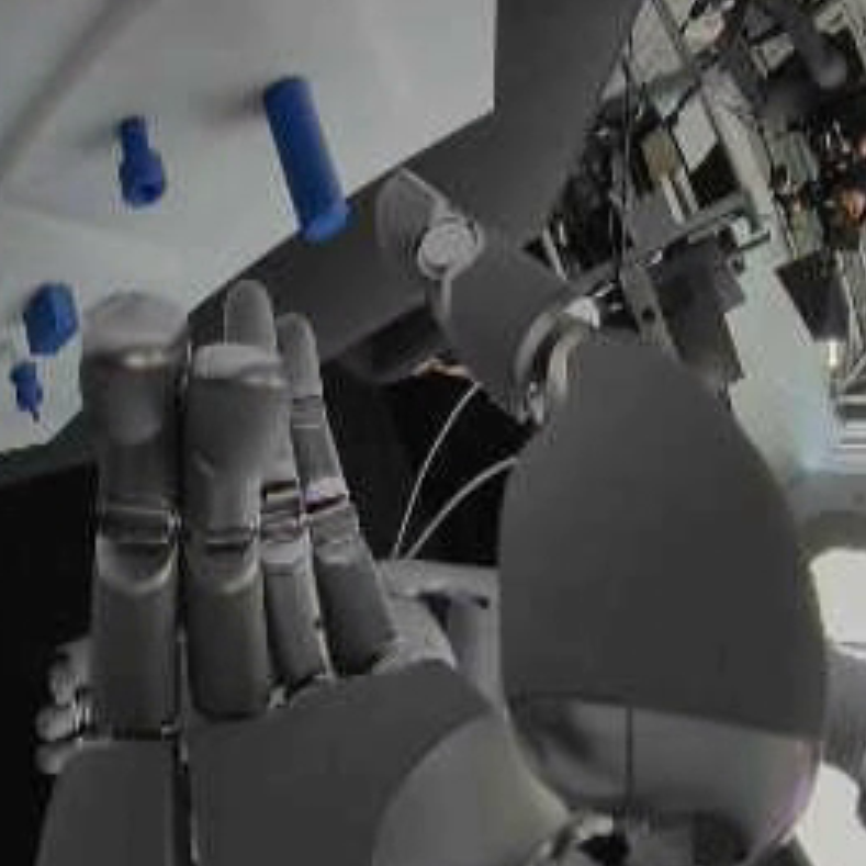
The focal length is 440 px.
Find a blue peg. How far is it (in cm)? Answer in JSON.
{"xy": [307, 159], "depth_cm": 12.5}
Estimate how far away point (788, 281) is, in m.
2.025
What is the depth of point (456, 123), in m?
0.216
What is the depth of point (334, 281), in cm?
36.5
